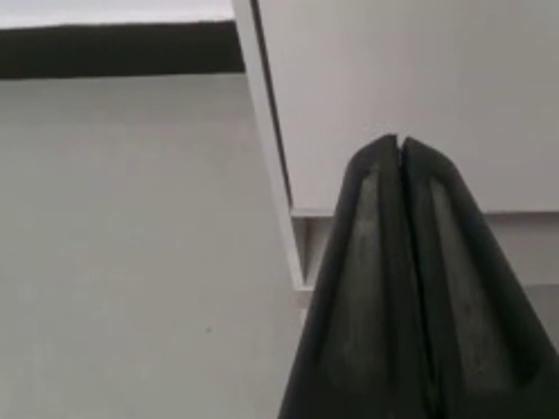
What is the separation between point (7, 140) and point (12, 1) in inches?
5.74

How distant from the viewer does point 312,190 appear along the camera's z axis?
1.751 feet

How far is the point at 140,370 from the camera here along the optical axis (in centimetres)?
66.9

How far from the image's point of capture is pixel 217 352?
2.199ft

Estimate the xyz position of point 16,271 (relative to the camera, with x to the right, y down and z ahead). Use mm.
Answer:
(-253, 59, 732)

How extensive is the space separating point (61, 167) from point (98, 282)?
0.468 ft

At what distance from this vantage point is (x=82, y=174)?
77.8 cm

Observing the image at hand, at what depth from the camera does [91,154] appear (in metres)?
0.79

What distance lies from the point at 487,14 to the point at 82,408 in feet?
1.57

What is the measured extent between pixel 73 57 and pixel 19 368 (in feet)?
1.11

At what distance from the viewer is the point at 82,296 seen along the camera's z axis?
2.337 ft

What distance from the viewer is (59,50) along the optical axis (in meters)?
0.81

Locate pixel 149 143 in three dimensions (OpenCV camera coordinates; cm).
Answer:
(-13.7, -7.1, 78.9)

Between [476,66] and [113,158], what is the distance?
0.47m

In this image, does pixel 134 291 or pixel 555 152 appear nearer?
pixel 555 152

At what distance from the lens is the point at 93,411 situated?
0.66 meters

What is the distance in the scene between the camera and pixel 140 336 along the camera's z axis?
0.69 m

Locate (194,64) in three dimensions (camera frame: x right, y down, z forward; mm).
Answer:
(-94, -160, 816)

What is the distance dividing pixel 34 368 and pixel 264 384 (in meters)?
0.21
